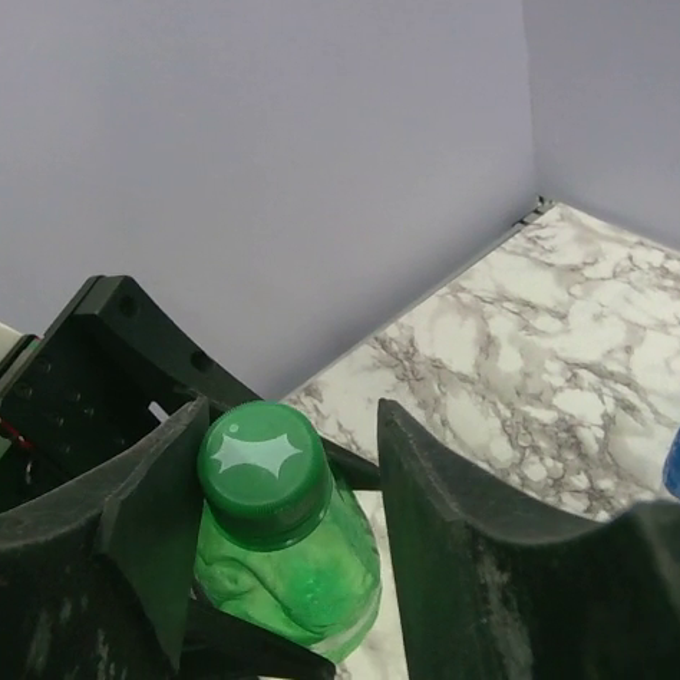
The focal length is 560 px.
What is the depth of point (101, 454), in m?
0.19
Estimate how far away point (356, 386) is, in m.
0.76
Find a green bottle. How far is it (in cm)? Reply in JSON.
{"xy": [271, 535], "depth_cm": 12.6}
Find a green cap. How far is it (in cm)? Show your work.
Location: (261, 465)
Opposite edges: (244, 405), (286, 545)
Span in pixels = √((286 - 244)² + (545 - 405)²) = 146 px
Real span ≈ 3.4 cm
Distance = focal length · real span / span in pixels = 560 · 3.4 / 146 = 13.0 cm
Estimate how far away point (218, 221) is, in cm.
62.9
